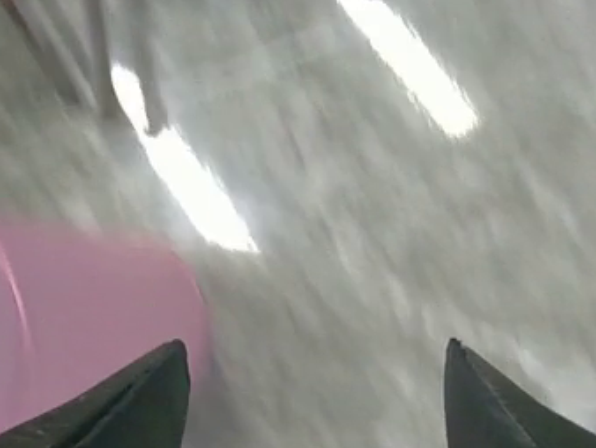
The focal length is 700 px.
In this photo, of the surface at (9, 231) and the surface at (381, 133), the more distant one is the surface at (381, 133).
The 3D distance between the surface at (510, 76) and the surface at (492, 191) comes to 55 mm.
The range from the camera to the surface at (510, 76) is 332 mm.
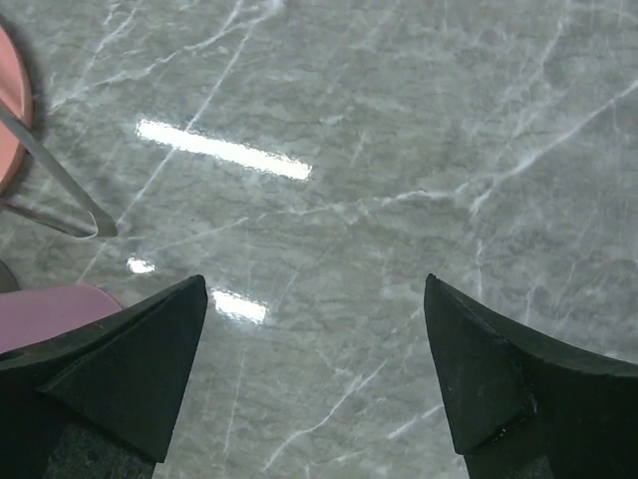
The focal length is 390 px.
In this photo, of the surface at (393, 203) and the surface at (41, 371), the more distant one is the surface at (393, 203).
The 3D distance between the surface at (322, 22) and the surface at (393, 203) comes to 148 mm.
The range from the camera to the surface at (322, 22) is 296 mm.
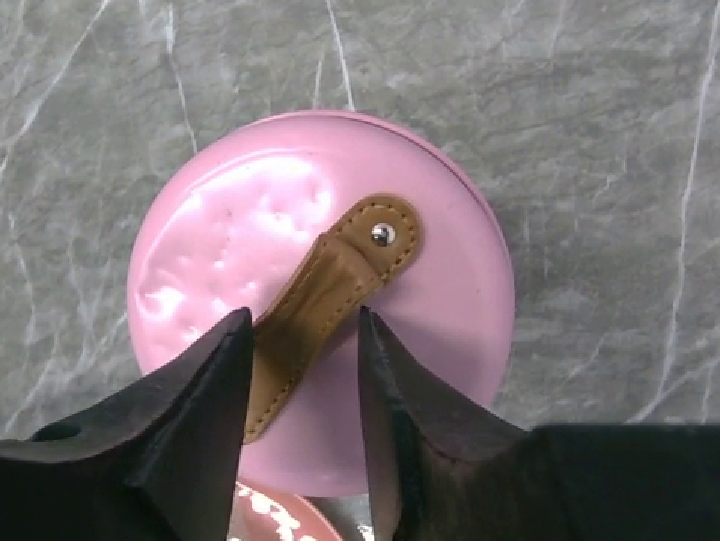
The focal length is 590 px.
The 3D distance between the surface at (454, 321) and the surface at (339, 92) comes to 222 mm.
The range from the camera to the surface at (375, 211) is 143 mm.
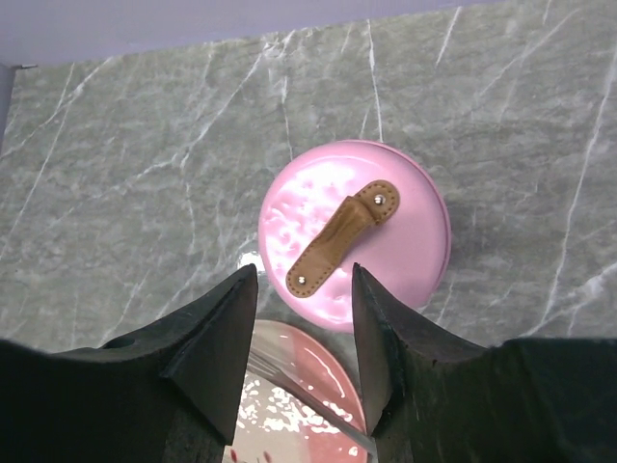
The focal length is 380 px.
The 3D distance between the surface at (571, 153) and the surface at (492, 56) comes to 118 mm.
The range from the camera to the surface at (315, 54) is 417 mm.
